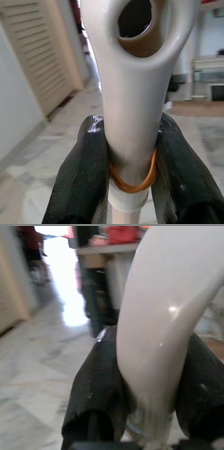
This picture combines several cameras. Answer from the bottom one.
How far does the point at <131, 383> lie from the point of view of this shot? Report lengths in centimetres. about 6.3 cm
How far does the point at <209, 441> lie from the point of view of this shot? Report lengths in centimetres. about 8.4 cm
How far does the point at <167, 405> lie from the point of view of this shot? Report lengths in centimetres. about 6.7 cm
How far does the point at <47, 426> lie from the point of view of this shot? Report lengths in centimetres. about 92.5 cm
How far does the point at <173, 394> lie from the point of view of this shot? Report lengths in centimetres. about 6.4 cm
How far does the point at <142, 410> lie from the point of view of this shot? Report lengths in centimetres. about 6.7 cm
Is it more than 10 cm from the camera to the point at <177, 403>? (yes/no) no
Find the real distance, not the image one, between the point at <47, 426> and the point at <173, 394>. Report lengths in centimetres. about 100.8 cm
